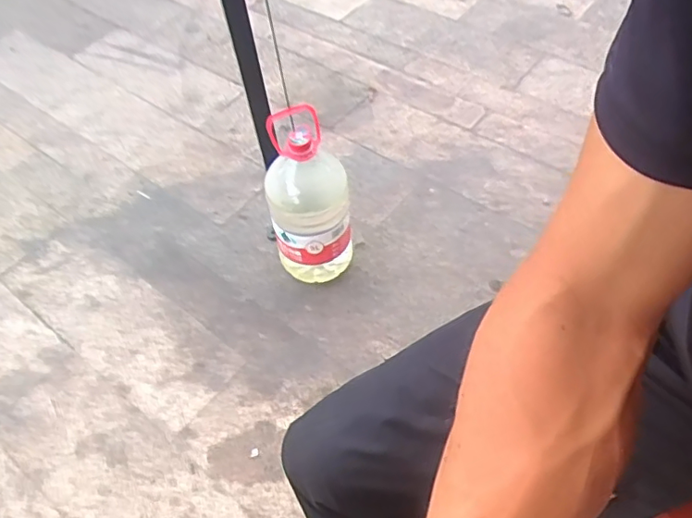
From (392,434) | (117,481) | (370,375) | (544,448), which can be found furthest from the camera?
(117,481)

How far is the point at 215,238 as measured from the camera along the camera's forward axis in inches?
47.37

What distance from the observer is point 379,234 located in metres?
1.22

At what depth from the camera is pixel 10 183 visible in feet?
4.17

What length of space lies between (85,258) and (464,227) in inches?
31.65

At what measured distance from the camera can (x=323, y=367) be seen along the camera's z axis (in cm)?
104.0

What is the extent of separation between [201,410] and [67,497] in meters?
0.25

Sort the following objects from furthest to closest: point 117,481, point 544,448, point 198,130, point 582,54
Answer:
point 582,54
point 198,130
point 117,481
point 544,448

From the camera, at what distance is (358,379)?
1.818 feet

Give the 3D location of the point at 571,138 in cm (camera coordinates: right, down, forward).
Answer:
(54.9, -29.4, 138.4)

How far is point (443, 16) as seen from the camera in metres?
1.73

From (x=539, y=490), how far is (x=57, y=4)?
163.7cm

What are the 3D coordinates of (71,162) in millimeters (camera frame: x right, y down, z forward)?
(-625, -220, 1293)

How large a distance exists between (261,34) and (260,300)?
0.84m

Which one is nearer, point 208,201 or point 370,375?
point 370,375

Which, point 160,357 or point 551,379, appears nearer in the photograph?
point 551,379

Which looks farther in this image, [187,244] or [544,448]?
[187,244]

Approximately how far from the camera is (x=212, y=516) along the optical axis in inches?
35.70

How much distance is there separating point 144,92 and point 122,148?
15.9cm

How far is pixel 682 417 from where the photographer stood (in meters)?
0.40

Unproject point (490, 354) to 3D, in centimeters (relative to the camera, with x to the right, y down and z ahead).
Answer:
(7.4, 4.9, 28.9)

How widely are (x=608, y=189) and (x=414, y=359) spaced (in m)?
0.32

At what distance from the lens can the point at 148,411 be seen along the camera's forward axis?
3.303ft
